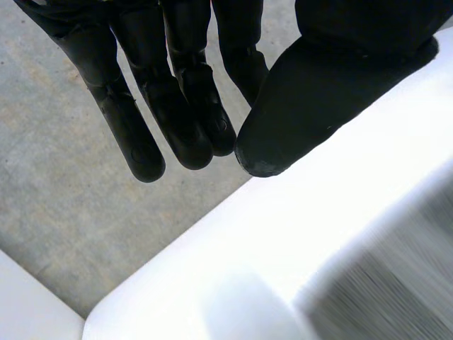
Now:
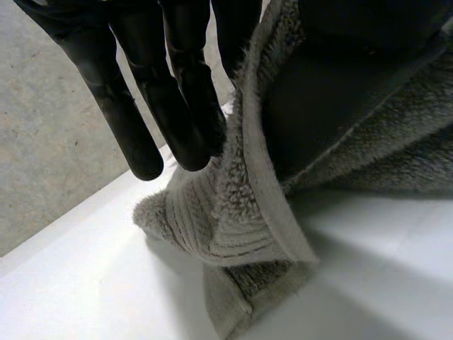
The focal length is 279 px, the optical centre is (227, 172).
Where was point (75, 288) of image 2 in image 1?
[237, 321]
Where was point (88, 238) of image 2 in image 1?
[219, 273]
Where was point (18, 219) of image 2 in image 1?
[141, 245]
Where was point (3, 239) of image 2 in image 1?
[132, 260]
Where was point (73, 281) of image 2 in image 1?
[230, 314]
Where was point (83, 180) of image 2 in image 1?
[188, 212]
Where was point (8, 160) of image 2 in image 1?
[135, 200]
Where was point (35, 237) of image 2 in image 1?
[156, 260]
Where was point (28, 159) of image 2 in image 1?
[149, 197]
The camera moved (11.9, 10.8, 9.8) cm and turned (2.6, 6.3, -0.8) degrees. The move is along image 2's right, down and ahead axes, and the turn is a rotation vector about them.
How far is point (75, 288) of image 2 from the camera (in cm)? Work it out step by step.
In image 1: (237, 321)
Lens distortion: small
With the camera's turn undone = (237, 321) rotated by (-2.6, -6.3, 0.8) degrees = (204, 338)
Parallax in x = 204 - 75 = 129 px
Pixels from centre = 204 - 227 = -23 px
Depth = (focal length × move right - pixels from centre × move ahead) / parallax = (279 × 11.9 - (-23) × 9.8) / 129 = (3320.1 - (-225.4)) / 129 = 3545.5 / 129 = 27.5 cm
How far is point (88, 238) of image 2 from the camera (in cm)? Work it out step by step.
In image 1: (219, 273)
Lens distortion: small
With the camera's turn undone = (219, 273) rotated by (-2.6, -6.3, 0.8) degrees = (186, 288)
Parallax in x = 186 - 88 = 98 px
Pixels from centre = 186 - 227 = -41 px
Depth = (focal length × move right - pixels from centre × move ahead) / parallax = (279 × 11.9 - (-41) × 9.8) / 98 = (3320.1 - (-401.8)) / 98 = 3721.9 / 98 = 38.0 cm
